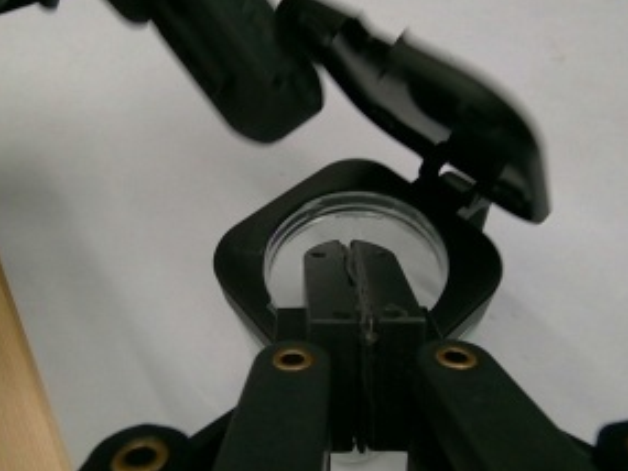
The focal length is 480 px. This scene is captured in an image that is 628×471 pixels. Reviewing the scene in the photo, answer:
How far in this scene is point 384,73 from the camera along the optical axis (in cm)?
13.7

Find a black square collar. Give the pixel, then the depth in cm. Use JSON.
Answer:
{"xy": [245, 271], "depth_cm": 14.9}

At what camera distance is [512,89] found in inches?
12.78

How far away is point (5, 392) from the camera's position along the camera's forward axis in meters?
0.211

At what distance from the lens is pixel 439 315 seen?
5.22 inches

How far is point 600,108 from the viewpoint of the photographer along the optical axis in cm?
30.7

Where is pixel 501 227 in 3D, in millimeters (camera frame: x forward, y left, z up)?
(253, -98, 4)

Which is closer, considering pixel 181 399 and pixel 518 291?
pixel 181 399

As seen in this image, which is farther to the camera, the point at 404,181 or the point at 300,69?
the point at 404,181

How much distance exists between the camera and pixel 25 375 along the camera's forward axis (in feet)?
0.708

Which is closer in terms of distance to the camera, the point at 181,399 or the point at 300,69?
the point at 300,69

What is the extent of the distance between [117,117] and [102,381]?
190 mm

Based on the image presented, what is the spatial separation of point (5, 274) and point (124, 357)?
3.59 inches

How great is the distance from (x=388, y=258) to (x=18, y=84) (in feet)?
1.210

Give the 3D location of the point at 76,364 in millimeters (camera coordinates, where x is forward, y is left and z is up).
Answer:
(218, 110, -60)

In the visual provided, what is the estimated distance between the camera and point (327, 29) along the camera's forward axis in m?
0.133

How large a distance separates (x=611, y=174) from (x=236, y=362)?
229mm

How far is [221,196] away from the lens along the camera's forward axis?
0.278m
